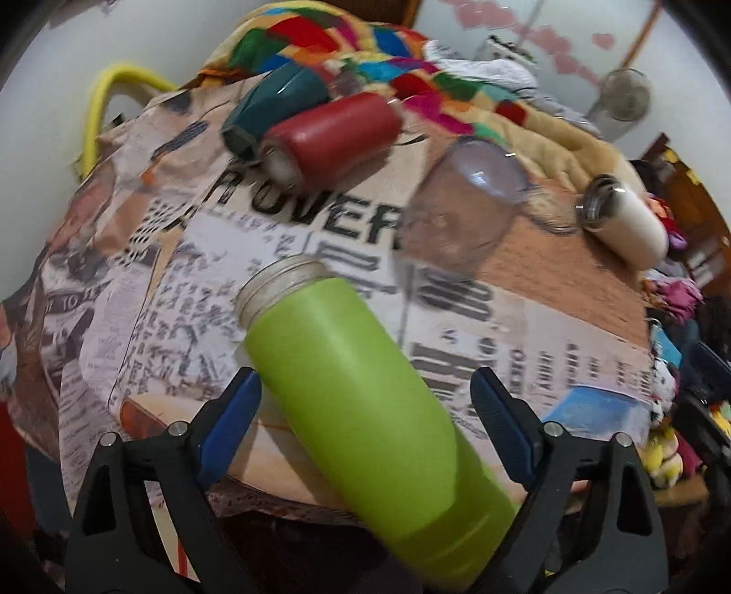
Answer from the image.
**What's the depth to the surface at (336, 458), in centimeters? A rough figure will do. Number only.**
10

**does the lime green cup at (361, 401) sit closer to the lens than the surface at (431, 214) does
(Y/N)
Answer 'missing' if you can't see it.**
Y

